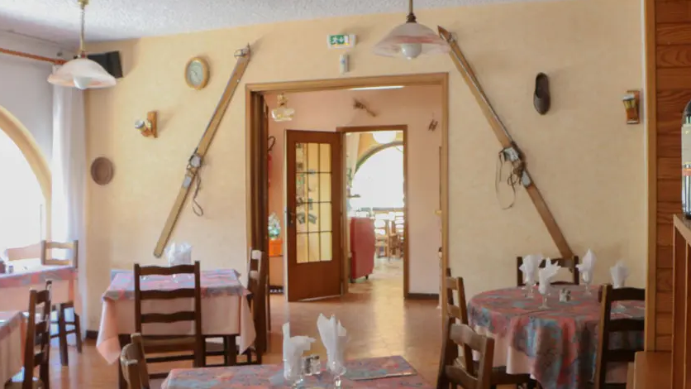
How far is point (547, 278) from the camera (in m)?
3.85
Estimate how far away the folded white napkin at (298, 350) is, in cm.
229.5
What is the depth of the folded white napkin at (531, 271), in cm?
416.4
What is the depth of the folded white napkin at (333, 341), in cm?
233.0
